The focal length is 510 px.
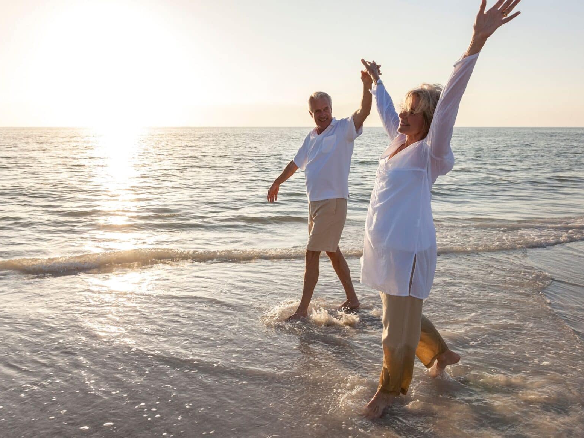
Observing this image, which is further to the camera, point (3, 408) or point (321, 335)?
point (321, 335)

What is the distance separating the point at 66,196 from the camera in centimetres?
1444

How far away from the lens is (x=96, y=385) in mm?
3552

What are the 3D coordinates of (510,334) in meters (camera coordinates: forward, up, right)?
(4.54, -1.04, 1.96)

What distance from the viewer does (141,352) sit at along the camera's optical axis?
4095 millimetres

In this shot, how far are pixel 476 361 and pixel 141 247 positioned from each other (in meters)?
5.67

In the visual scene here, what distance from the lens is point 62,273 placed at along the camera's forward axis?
21.5 feet

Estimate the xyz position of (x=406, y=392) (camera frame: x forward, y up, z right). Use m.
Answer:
(3.21, -1.10, 0.72)

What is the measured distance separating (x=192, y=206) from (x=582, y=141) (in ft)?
224

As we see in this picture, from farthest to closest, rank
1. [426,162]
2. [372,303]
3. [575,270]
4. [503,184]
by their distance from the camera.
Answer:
[503,184] → [575,270] → [372,303] → [426,162]

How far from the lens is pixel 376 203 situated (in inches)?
115

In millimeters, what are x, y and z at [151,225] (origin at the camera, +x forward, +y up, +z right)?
(10400, -127, -2900)

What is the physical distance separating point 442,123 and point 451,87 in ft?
0.57

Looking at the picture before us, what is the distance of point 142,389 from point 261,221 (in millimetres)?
7624

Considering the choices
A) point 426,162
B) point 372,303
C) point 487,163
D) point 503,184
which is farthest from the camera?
point 487,163

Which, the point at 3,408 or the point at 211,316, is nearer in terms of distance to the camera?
the point at 3,408

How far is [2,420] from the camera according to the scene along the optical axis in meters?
3.12

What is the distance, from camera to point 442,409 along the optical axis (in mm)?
3270

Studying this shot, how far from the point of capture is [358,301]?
533 cm

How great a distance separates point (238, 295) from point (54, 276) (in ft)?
8.39

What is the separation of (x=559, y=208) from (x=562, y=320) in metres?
9.18

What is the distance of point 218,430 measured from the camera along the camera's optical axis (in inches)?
119

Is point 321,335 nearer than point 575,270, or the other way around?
point 321,335
